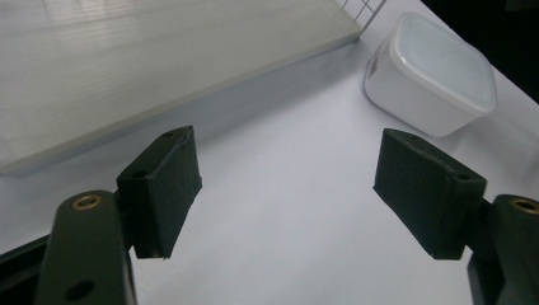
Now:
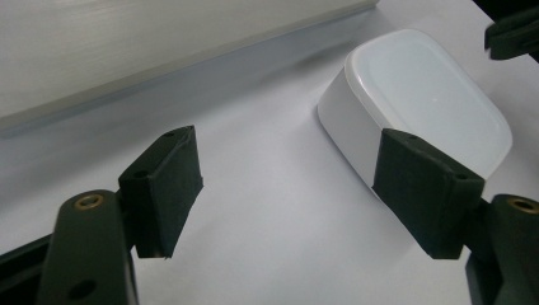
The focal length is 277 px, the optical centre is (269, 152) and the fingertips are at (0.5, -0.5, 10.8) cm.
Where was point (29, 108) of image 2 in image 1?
[43, 150]
